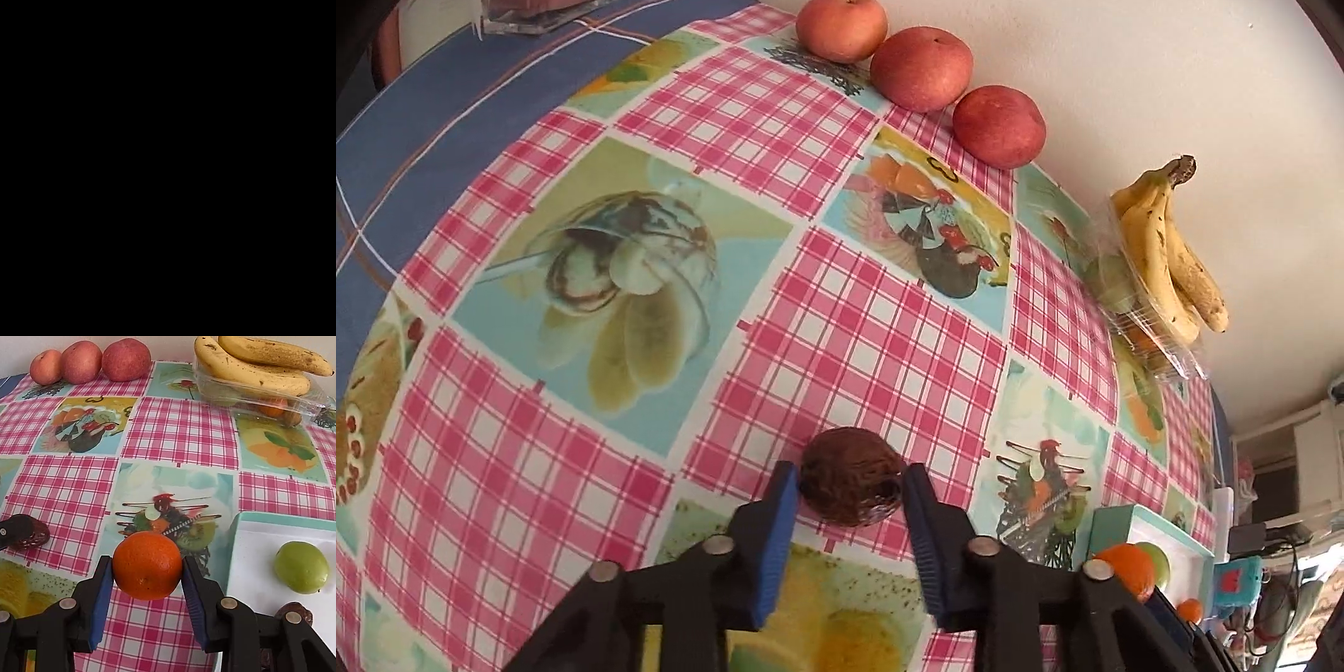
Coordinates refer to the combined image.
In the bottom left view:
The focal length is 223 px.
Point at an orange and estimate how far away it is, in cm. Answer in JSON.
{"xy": [147, 565], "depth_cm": 10.6}
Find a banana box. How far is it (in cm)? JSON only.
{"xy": [258, 390], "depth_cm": 20.3}
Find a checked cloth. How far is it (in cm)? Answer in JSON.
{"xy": [175, 430], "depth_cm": 24.3}
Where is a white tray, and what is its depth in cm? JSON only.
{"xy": [327, 531], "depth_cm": 15.7}
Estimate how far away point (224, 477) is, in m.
0.209
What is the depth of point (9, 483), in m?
0.234
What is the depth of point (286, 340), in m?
0.245
